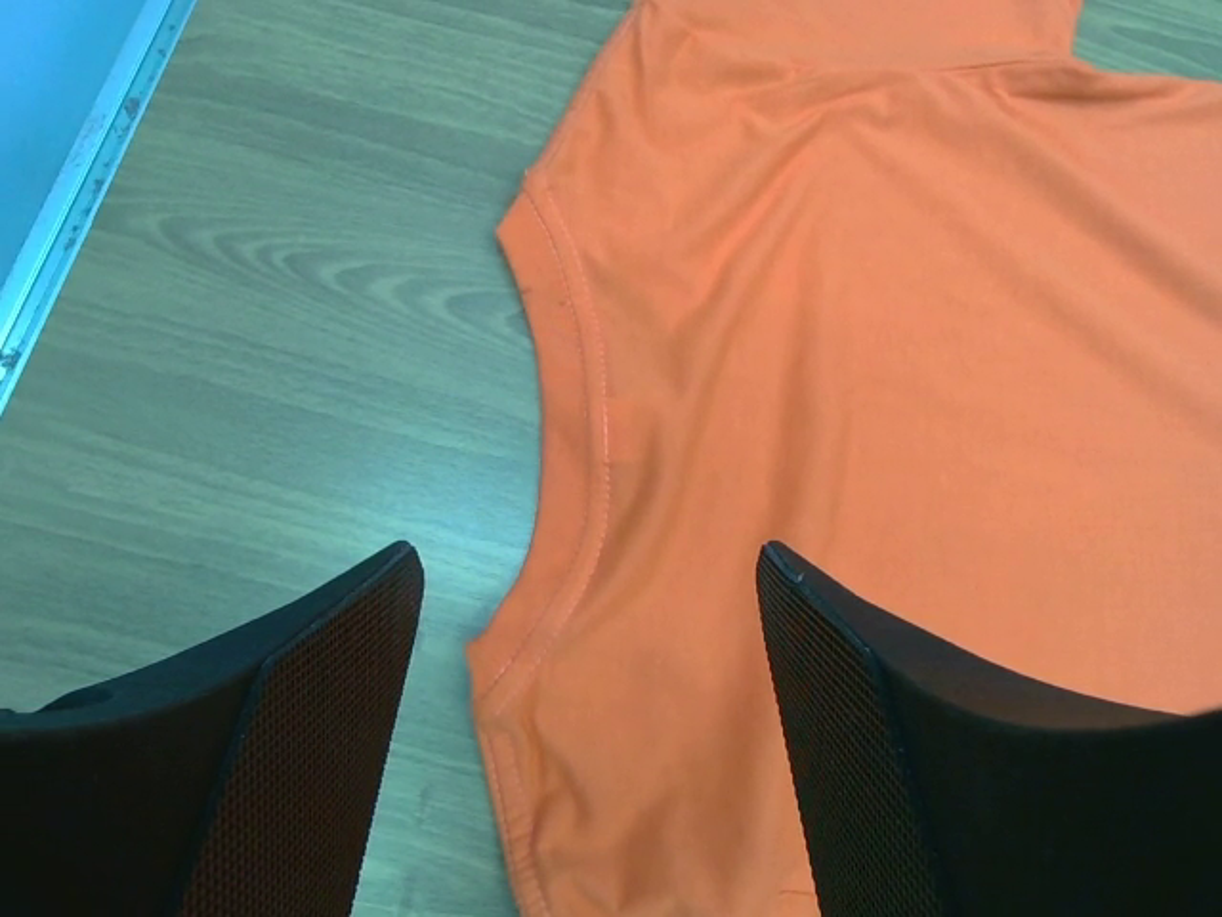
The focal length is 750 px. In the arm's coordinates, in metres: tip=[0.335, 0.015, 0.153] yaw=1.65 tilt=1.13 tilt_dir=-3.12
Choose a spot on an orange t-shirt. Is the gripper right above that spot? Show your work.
Orange t-shirt: pixel (867, 266)
Going straight down, the gripper lands at: (554, 597)
Offset right in the picture ≈ 0.136 m
Offset up in the picture ≈ 0.146 m
Picture right, in the arm's axes = (cos(yaw), sin(yaw)) = (cos(1.65), sin(1.65)) = (-0.079, 0.997)
Picture up, in the arm's axes = (-sin(yaw), cos(yaw)) = (-0.997, -0.079)
Move = offset right · picture right + offset up · picture up = 0.136 · (-0.079, 0.997) + 0.146 · (-0.997, -0.079) = (-0.156, 0.124) m
Target = tip + move = (0.335, 0.015) + (-0.156, 0.124) = (0.179, 0.139) m
Length of the move = √((-0.156)² + 0.124²) = 0.199 m
Lined up (within 0.02 m)? 0.199 ≥ 0.02, so no
